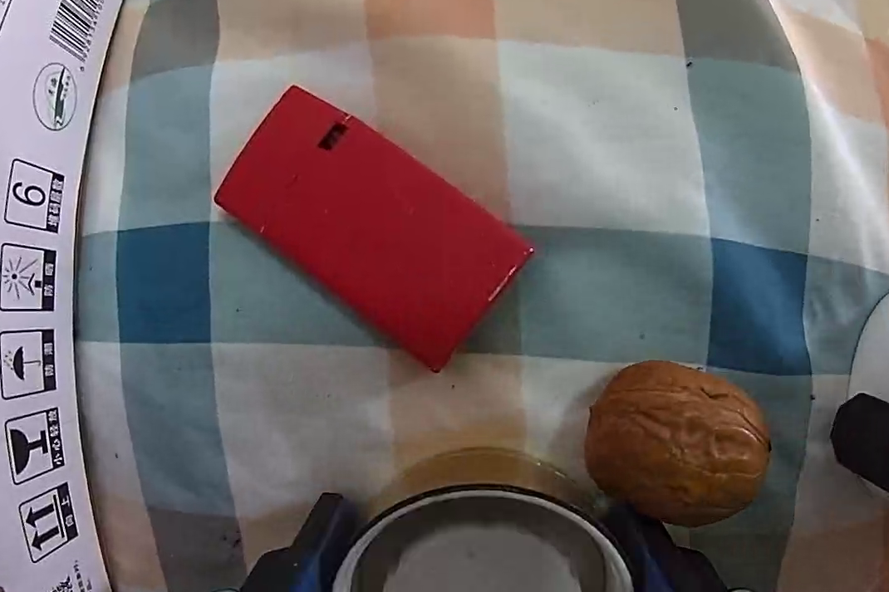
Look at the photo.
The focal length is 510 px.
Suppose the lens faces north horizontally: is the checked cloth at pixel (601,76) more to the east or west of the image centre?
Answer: East.
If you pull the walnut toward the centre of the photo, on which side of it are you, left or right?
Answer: Left.
